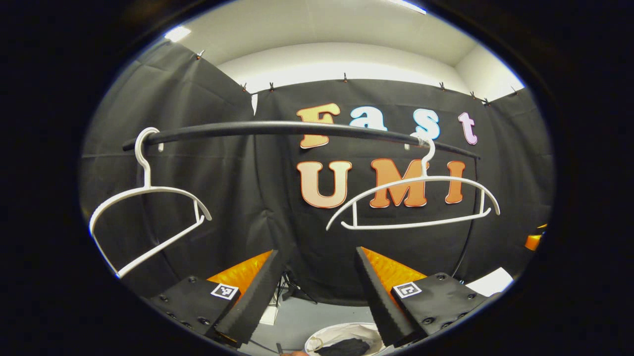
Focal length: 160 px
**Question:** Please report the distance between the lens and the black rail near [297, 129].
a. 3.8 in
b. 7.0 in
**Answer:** b. 7.0 in

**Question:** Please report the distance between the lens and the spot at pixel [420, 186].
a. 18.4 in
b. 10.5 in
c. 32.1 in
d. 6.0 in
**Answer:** c. 32.1 in

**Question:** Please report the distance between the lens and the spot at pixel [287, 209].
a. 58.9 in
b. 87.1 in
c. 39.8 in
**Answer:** c. 39.8 in

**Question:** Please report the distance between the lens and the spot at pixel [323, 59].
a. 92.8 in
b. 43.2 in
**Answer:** b. 43.2 in

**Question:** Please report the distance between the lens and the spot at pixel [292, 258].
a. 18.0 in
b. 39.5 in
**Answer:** b. 39.5 in

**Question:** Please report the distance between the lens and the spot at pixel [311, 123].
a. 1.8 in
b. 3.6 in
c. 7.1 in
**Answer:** c. 7.1 in

